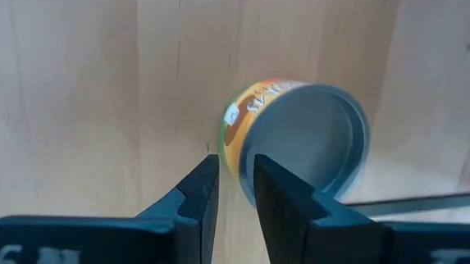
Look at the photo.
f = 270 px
<question>How far across, left or right, is the green-yellow labelled tin near <297, 145> from the jaws, in centimeters? Roughly is fine. Answer in JSON. Positive means right.</question>
<answer>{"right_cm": 3}</answer>
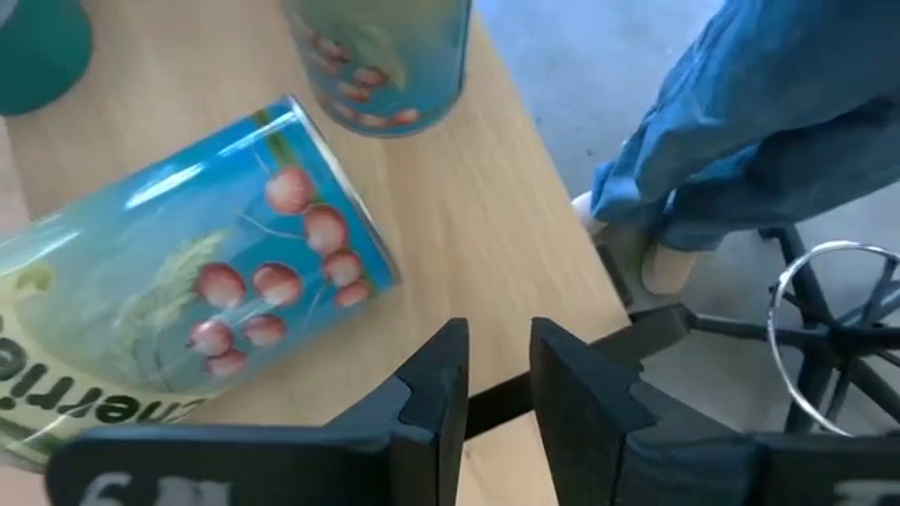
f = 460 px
<question>How far across, left or right, is the blue can near <197, 309> from the jaws, in centimeters? Roughly is fine. Answer in JSON. Positive means right.</question>
<answer>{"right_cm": -7}</answer>
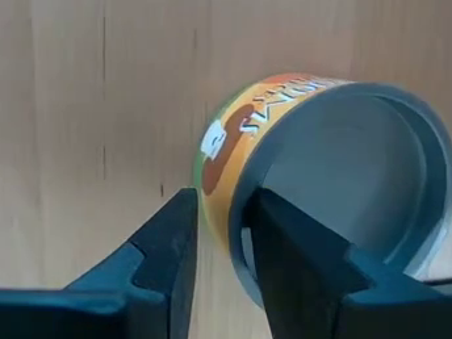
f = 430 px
<question>How far across, left or right, is the can near <335, 175> from the jaws, in centimeters? Roughly is fine. Answer in JSON. Count right as positive.</question>
<answer>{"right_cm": 3}</answer>
